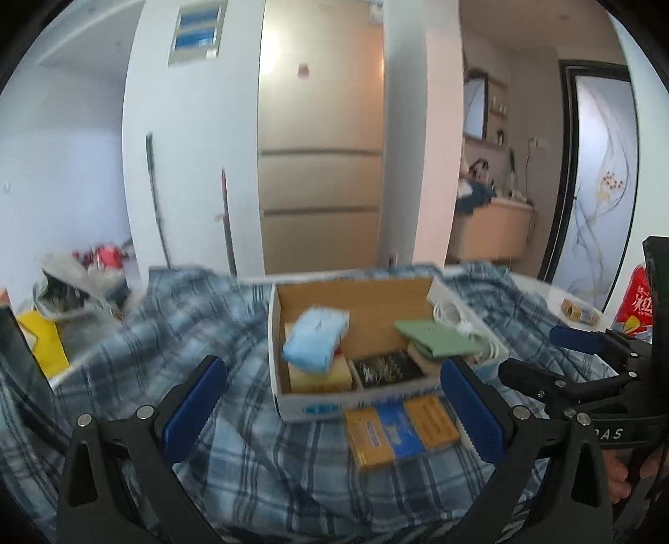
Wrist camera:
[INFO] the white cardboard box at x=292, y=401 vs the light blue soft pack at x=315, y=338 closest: The white cardboard box
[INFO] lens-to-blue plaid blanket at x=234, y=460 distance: 0.150 meters
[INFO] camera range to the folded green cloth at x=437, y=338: 0.263 meters
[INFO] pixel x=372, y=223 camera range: 1.120 meters
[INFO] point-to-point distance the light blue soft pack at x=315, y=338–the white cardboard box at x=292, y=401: 0.060 meters
